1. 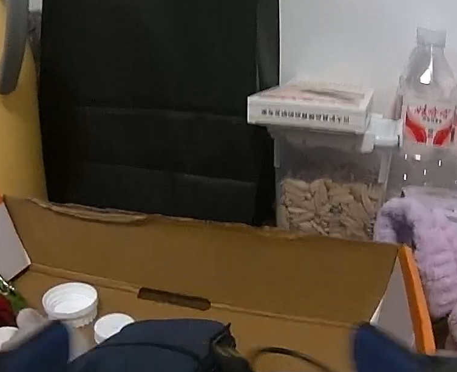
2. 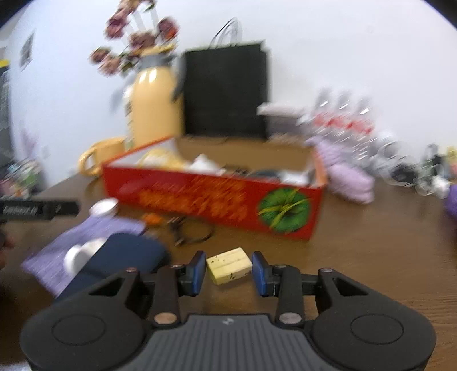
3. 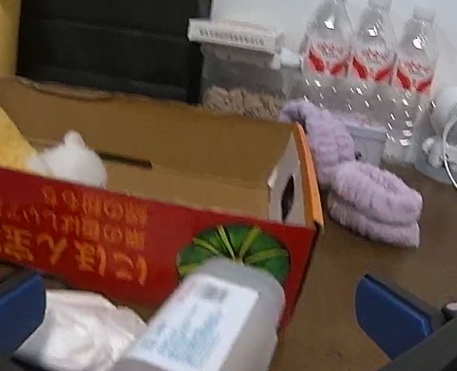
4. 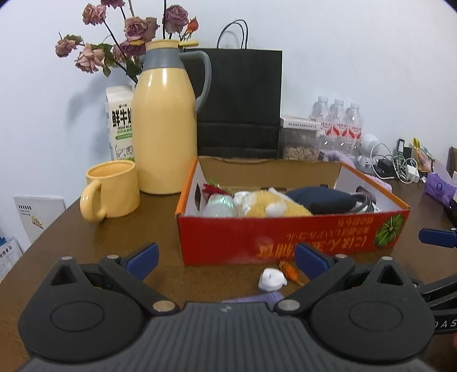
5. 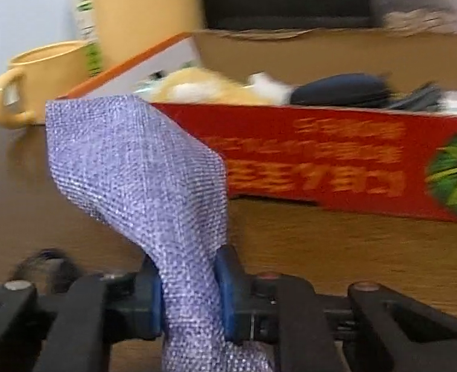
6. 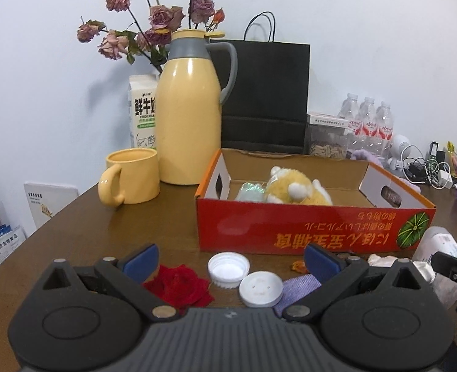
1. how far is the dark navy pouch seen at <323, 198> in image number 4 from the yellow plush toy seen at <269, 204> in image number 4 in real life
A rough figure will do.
approx 9 centimetres
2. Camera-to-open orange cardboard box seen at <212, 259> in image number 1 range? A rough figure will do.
32 centimetres from the camera.
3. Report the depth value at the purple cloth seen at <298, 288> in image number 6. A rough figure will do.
19 centimetres, roughly.
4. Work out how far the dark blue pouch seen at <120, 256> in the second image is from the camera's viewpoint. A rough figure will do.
16 centimetres, roughly.
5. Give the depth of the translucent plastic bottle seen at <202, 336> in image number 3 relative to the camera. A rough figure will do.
The translucent plastic bottle seen at <202, 336> in image number 3 sits about 16 centimetres away.
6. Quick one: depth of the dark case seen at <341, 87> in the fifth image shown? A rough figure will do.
It's about 27 centimetres away.
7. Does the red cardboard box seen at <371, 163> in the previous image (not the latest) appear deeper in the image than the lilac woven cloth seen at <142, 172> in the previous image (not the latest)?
yes
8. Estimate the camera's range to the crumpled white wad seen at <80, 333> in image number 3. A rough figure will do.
Its depth is about 16 centimetres.
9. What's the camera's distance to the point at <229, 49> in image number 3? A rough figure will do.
I'd say 51 centimetres.
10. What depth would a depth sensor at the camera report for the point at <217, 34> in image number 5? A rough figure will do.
Roughly 47 centimetres from the viewpoint.
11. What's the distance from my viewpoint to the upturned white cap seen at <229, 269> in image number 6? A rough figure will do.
21 centimetres or so.
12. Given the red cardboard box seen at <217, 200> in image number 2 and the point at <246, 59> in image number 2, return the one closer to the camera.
The red cardboard box seen at <217, 200> in image number 2, I think.
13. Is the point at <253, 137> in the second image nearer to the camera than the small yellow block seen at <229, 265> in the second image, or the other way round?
The small yellow block seen at <229, 265> in the second image is nearer.
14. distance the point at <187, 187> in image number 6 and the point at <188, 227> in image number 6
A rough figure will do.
Roughly 14 centimetres.
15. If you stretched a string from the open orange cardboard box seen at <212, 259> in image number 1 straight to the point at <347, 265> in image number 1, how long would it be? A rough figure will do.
Approximately 9 centimetres.
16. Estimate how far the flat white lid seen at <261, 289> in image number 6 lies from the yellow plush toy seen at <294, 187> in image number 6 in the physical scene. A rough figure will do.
The distance is about 11 centimetres.
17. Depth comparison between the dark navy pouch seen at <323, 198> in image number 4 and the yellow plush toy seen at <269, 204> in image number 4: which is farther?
That's the dark navy pouch.
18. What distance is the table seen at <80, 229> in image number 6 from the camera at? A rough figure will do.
That's 28 centimetres.
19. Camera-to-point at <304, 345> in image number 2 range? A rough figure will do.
Maybe 4 centimetres.
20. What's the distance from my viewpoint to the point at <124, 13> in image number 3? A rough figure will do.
55 centimetres, roughly.
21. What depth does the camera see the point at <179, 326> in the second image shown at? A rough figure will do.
About 5 centimetres.
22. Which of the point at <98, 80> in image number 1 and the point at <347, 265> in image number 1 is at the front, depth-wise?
The point at <347, 265> in image number 1 is the nearer one.
